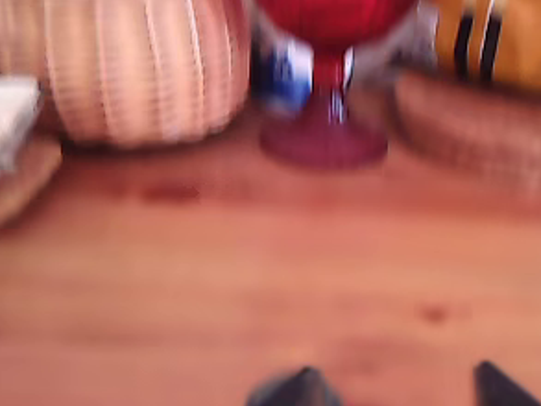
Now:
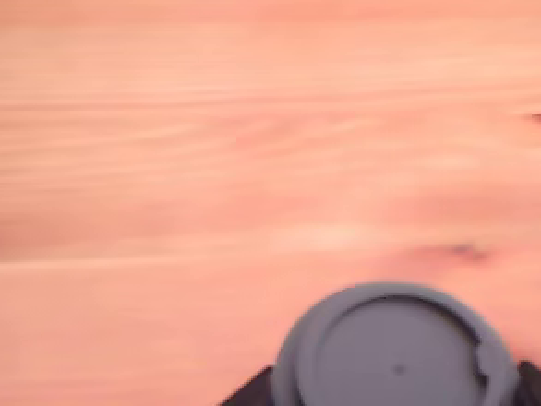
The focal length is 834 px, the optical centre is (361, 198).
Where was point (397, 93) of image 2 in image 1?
[345, 293]
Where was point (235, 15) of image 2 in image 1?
[262, 248]
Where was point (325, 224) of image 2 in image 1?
[296, 349]
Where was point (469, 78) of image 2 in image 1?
[385, 289]
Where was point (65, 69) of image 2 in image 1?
[167, 267]
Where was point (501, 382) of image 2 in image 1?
moved
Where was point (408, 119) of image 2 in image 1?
[348, 305]
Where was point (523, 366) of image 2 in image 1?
on the gripper
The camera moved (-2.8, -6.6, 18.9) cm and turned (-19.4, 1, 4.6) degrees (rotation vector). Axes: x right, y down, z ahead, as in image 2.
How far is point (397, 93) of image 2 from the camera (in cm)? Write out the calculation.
In image 1: (345, 293)
Lens distortion: small
With the camera's turn undone = (345, 293) rotated by (19.4, -1, -4.6) degrees = (326, 9)
Disparity in y = 9 - 93 = -84 px
Pixels from centre = 9 - 198 = -189 px
Depth = (focal length × move down - pixels from centre × move ahead) / disparity = (834 × (-6.6) - (-189) × 18.9) / (-84) = (-5504.4 - (-3572.1)) / (-84) = -1932.3 / (-84) = 23.0 cm
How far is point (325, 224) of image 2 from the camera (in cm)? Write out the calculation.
In image 1: (296, 349)
Lens distortion: small
With the camera's turn undone = (296, 349) rotated by (19.4, -1, -4.6) degrees = (282, 70)
Disparity in y = 70 - 224 = -154 px
Pixels from centre = 70 - 198 = -128 px
Depth = (focal length × move down - pixels from centre × move ahead) / disparity = (834 × (-6.6) - (-128) × 18.9) / (-154) = (-5504.4 - (-2419.2)) / (-154) = -3085.2 / (-154) = 20.0 cm
